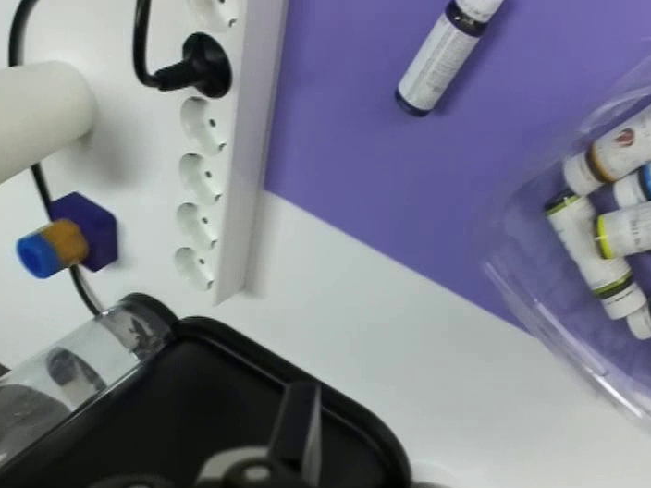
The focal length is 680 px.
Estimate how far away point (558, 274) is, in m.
0.414
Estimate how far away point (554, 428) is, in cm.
49.4
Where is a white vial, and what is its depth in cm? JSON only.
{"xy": [570, 209], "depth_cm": 37.3}
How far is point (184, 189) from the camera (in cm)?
49.8
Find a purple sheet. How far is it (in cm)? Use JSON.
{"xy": [393, 175], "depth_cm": 44.7}
